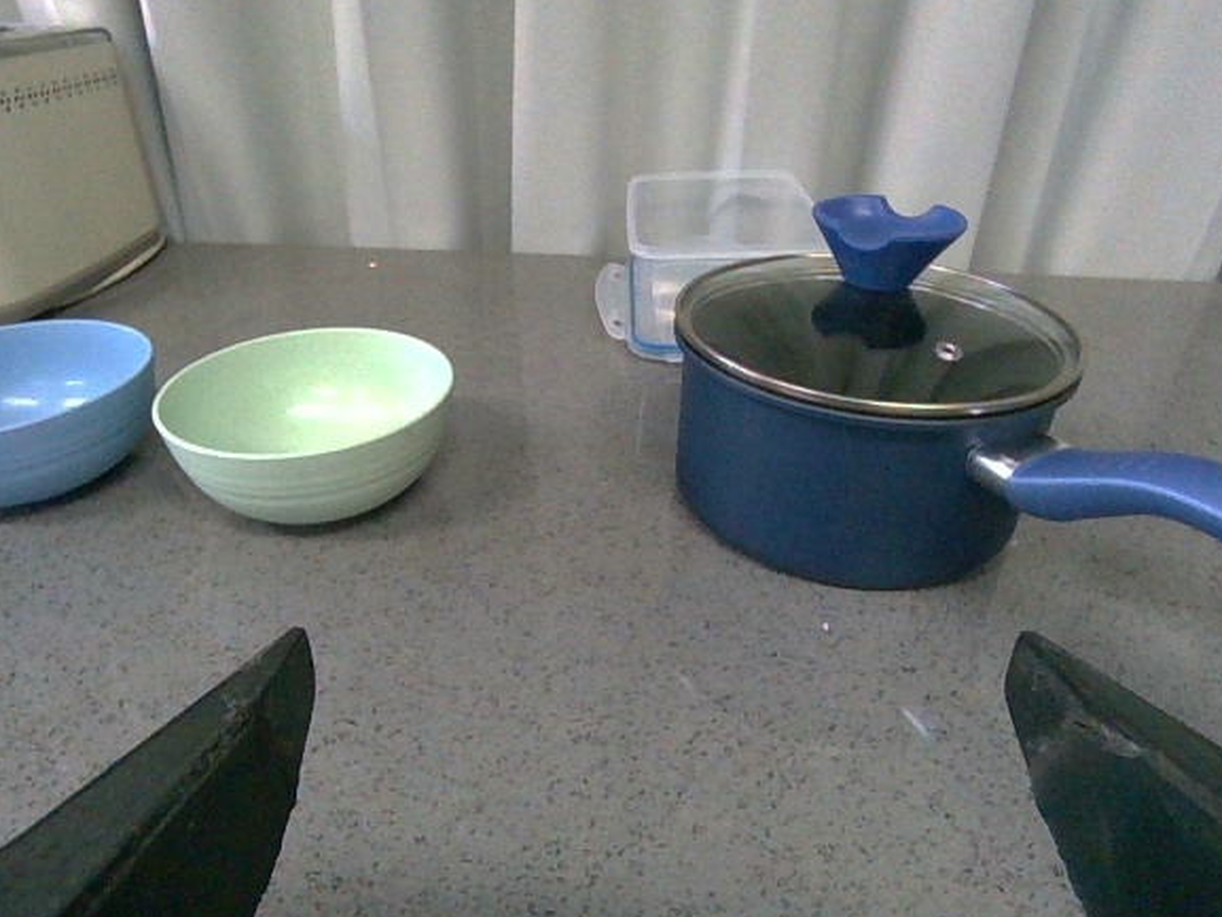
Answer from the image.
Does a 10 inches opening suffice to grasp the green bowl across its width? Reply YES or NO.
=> YES
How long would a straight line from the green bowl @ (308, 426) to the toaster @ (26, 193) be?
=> 12.3 inches
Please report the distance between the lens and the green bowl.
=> 16.9 inches
